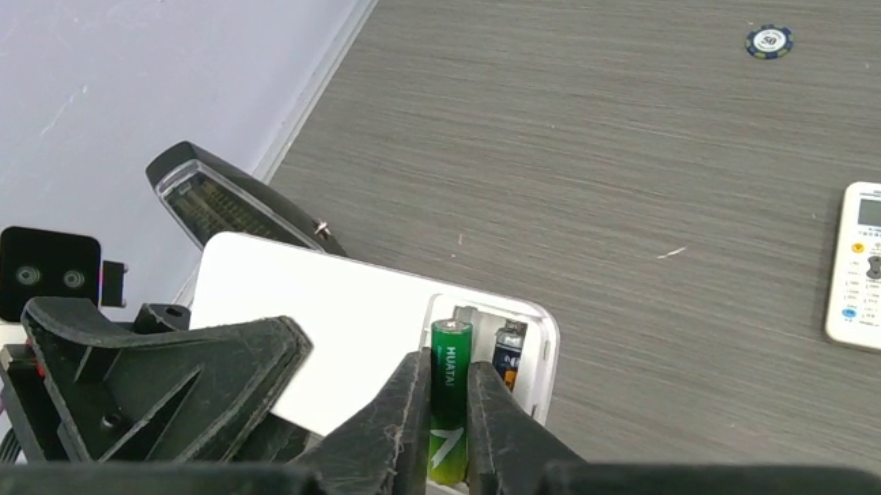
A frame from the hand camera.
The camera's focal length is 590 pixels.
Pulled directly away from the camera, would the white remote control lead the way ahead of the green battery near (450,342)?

Yes.

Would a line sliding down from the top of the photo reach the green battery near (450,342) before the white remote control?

No.

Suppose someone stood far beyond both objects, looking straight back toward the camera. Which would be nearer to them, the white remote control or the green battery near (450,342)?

The white remote control.

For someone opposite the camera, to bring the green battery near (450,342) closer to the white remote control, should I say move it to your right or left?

Left.

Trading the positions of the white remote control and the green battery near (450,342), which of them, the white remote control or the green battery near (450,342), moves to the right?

The green battery.

